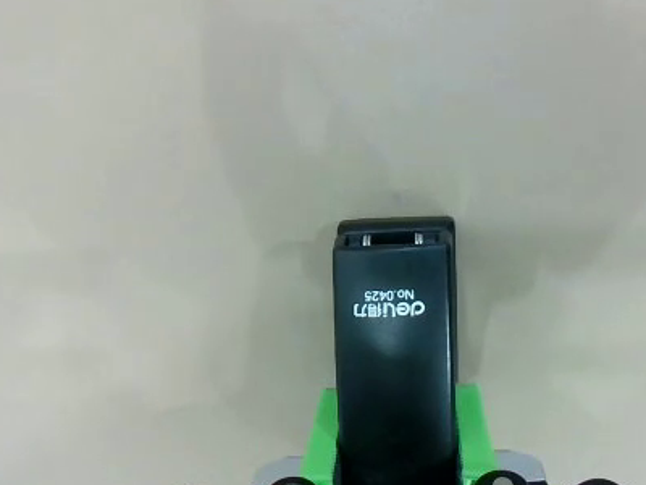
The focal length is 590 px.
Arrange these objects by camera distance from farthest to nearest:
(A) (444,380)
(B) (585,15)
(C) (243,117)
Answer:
(C) (243,117) → (B) (585,15) → (A) (444,380)

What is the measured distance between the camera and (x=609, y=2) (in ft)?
0.456

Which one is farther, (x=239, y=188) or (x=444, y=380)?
(x=239, y=188)

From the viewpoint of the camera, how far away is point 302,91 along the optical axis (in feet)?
0.537

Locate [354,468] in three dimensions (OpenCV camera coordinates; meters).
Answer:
(0.006, 0.050, 0.124)

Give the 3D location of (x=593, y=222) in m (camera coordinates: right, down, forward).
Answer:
(0.076, -0.006, 0.153)

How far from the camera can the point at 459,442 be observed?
0.394 ft

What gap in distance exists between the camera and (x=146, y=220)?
18.3 cm

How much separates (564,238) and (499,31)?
6.1 cm

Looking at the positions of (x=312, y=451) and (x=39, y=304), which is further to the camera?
(x=39, y=304)

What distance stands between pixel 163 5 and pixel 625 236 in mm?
154

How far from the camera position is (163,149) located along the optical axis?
0.580 feet

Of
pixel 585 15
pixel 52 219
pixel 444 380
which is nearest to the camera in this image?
pixel 444 380

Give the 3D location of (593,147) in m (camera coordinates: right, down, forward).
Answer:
(0.074, -0.027, 0.148)

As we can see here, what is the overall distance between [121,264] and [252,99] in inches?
2.77

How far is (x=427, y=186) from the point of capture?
0.161 metres

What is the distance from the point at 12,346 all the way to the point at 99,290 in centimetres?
5.5

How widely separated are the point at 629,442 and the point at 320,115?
0.461 ft

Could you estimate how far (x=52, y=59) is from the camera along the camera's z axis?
180mm

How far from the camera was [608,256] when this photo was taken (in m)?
0.154

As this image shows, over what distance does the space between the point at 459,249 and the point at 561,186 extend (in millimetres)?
34

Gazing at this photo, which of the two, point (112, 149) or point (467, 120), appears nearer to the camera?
point (467, 120)

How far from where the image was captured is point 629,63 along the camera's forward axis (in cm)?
14.1
